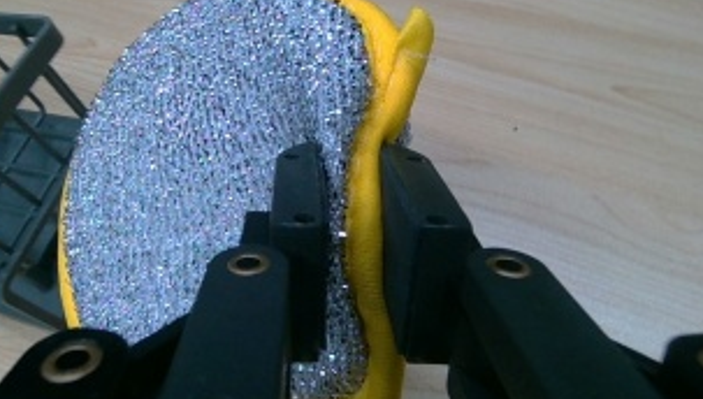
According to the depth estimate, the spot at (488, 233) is 22 centimeters from the camera.
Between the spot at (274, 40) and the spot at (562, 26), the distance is 20 centimeters.
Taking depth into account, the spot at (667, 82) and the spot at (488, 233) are 12 centimeters apart.
